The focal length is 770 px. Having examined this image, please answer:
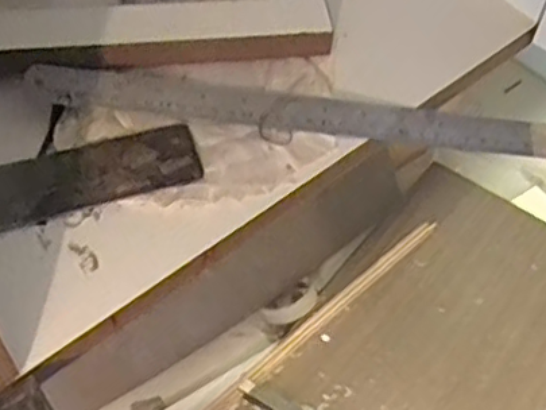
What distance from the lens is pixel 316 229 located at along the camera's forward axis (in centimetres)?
111.6

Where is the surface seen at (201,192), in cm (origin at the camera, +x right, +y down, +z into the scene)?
(-4.1, -0.7, 44.2)

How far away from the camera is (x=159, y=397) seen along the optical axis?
102.1 cm

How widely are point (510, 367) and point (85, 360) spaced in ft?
1.777

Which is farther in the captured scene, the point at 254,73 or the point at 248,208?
the point at 254,73

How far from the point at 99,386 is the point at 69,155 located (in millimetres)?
587

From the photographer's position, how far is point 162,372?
104.3 cm

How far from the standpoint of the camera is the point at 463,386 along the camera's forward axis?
0.988 metres

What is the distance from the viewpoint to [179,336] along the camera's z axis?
103.5 centimetres

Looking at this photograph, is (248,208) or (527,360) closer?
(248,208)

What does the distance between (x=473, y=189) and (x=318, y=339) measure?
0.360m

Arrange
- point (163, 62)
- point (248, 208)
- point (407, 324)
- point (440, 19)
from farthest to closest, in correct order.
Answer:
1. point (407, 324)
2. point (440, 19)
3. point (163, 62)
4. point (248, 208)

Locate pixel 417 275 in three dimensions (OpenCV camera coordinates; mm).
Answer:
(203, 99, 1084)

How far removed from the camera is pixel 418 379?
1.000m

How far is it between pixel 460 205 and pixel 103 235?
839 millimetres

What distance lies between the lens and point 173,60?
0.491 meters

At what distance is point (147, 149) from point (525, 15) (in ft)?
0.978

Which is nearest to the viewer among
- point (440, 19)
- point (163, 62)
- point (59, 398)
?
point (163, 62)

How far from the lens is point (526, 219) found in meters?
1.172

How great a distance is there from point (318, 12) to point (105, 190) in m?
0.181

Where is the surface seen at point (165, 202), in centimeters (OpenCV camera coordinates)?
(-6.1, -0.1, 43.8)

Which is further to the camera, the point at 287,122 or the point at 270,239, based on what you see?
the point at 270,239

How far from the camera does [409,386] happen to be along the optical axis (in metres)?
0.995
